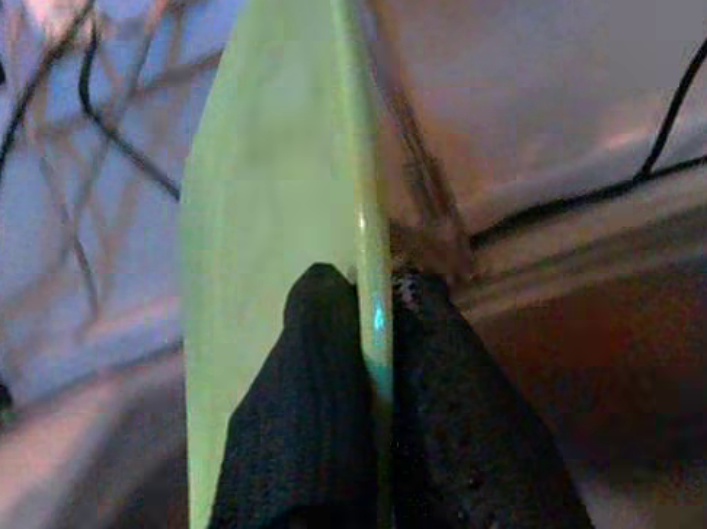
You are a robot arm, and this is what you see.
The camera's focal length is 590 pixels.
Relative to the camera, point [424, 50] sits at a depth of 39.1 centimeters.
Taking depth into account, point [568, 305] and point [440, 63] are 18.0 centimeters apart.
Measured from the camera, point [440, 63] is 39.5 centimeters away.
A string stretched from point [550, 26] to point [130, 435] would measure 38.9 centimeters.
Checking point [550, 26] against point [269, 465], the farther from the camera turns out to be point [550, 26].
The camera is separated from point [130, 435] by 38.3 centimeters.
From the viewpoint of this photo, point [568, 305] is 36.3 centimeters away.
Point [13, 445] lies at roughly 42.7 centimeters from the camera.
